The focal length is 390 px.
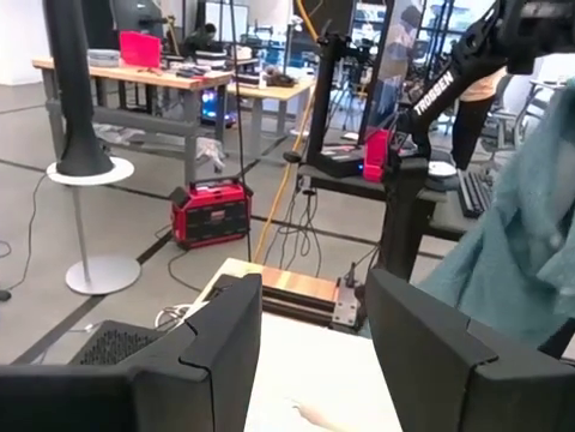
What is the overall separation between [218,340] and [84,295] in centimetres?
221.1

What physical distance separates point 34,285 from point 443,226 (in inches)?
78.94

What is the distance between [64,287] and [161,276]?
0.49m

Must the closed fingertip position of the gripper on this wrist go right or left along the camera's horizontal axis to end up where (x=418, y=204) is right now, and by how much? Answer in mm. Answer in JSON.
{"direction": "right", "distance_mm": 360}

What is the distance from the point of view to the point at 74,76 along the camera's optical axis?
168.3 centimetres

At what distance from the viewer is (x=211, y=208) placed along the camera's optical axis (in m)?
2.40

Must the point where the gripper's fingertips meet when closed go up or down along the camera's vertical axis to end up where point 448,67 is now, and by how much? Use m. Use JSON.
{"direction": "up", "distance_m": 0.255}

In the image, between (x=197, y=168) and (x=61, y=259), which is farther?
(x=197, y=168)

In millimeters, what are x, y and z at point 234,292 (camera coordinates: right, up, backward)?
(-12, -17, -87)

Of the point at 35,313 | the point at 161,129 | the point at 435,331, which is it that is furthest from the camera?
the point at 161,129

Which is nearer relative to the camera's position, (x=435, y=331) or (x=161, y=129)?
(x=435, y=331)

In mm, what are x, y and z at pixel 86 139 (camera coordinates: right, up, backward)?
(-944, 358, -1811)

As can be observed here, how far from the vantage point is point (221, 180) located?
256.1 centimetres

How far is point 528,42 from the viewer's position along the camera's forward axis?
469 mm

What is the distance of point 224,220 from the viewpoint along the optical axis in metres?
2.48

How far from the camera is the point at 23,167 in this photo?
3212 millimetres

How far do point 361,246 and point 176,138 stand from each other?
157.3 centimetres

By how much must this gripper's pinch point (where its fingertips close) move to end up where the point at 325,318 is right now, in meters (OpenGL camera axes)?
(0.078, -0.217, -0.789)

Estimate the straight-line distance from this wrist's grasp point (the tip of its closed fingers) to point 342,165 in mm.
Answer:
1085

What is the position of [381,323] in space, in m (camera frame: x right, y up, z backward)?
(0.023, -0.026, -0.095)

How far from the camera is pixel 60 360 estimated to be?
1.61 m

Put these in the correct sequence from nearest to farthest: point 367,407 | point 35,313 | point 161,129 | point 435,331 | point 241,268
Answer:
point 435,331 < point 367,407 < point 241,268 < point 35,313 < point 161,129

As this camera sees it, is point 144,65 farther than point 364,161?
Yes

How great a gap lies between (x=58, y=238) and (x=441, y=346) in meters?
2.75

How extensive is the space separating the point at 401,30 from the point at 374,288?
112.1 cm

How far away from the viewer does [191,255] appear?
7.916 feet

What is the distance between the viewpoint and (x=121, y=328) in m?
1.09
